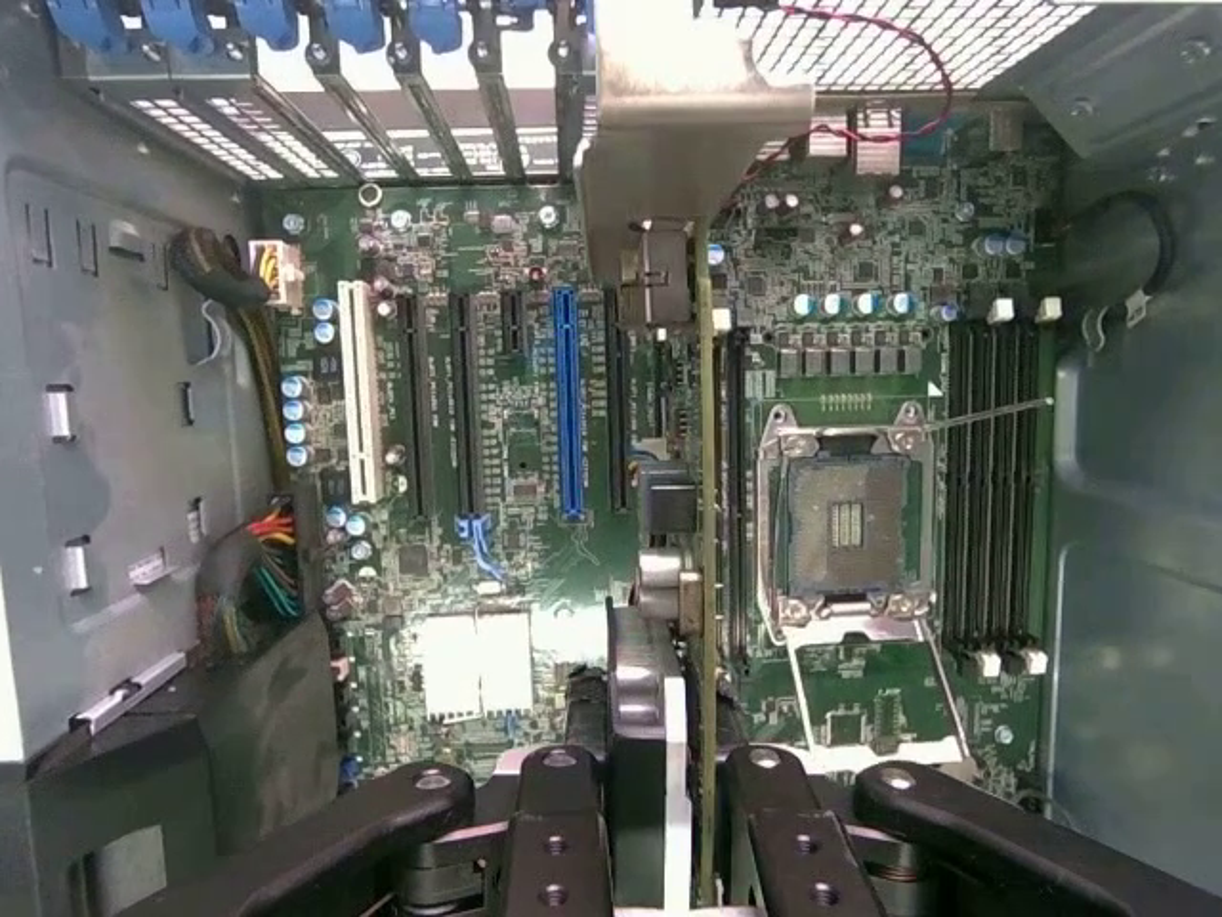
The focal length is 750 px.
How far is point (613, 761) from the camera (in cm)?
10.9
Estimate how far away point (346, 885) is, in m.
0.083
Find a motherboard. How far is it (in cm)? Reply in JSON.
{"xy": [472, 402], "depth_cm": 30.3}
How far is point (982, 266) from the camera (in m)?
0.309
